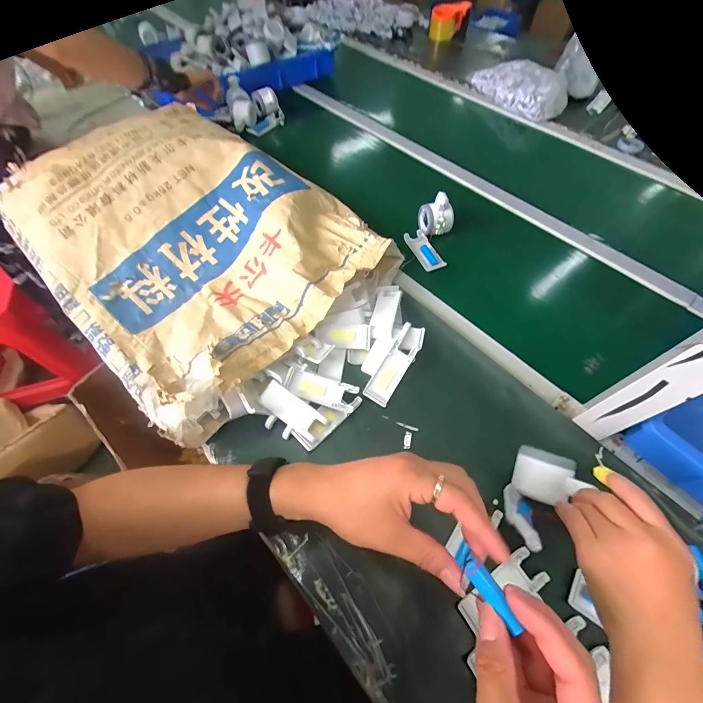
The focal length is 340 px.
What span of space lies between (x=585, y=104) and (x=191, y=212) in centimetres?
117.7

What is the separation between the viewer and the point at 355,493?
0.258 metres

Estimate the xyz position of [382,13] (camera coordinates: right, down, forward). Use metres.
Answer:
(0.126, -1.367, 1.365)

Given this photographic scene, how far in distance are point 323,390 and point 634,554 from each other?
1.198 ft

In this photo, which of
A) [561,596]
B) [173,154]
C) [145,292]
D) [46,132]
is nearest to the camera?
[561,596]

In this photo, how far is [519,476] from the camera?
39.2cm

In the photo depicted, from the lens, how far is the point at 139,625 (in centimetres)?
31.1

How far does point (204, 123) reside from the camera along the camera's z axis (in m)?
0.733

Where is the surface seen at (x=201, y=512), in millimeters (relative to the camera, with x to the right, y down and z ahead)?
(-136, 146, 305)

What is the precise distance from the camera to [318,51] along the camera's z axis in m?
1.021

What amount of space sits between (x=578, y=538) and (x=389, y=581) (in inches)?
9.47

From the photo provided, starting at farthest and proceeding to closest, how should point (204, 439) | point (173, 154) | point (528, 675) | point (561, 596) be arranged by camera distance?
point (173, 154), point (204, 439), point (561, 596), point (528, 675)

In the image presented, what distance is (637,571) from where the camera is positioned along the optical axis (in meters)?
0.256

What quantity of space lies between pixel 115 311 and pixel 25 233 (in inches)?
11.75

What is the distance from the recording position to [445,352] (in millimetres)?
538

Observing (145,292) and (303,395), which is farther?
(145,292)

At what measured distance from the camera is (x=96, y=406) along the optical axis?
93.7cm

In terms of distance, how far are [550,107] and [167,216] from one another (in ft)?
3.396

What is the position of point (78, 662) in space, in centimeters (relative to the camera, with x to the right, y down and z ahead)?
(-19.6, 22.4, 24.3)

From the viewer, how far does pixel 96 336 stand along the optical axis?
546 mm
